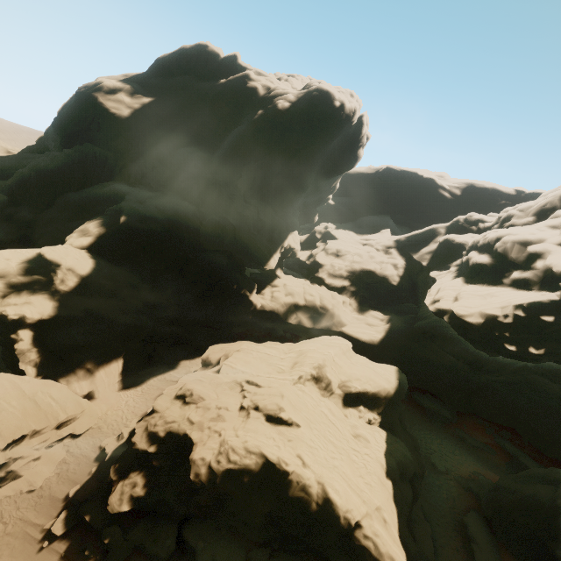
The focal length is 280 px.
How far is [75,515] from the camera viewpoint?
15578 millimetres

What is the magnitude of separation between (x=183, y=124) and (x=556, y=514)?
5360cm

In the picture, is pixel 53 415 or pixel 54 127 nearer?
pixel 53 415

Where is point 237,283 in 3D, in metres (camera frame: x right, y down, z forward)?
(-5.02, 0.35, 32.44)

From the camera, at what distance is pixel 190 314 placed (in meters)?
30.7

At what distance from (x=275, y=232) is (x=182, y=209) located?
12.2 meters

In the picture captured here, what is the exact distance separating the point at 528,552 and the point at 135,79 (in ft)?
215

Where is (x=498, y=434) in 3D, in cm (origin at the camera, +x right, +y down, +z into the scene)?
(2358, 1665, 3036)

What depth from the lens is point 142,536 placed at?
14734 millimetres

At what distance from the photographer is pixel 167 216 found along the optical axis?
1296 inches

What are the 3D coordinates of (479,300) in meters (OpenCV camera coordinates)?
(16.57, 1.64, 23.31)

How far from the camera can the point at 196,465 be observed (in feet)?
49.2

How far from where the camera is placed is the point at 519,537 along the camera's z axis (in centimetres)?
1842

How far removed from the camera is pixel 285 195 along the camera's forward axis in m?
38.3

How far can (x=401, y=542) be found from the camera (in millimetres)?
14602

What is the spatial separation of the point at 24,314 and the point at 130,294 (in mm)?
7696

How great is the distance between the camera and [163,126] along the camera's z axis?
39.2 meters

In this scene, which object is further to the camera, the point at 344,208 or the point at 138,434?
the point at 344,208

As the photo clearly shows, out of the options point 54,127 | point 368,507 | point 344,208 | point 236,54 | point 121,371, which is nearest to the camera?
point 368,507

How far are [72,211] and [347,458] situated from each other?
37619 mm

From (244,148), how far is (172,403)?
3100 cm

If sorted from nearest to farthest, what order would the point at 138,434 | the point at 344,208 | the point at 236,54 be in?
the point at 138,434, the point at 236,54, the point at 344,208
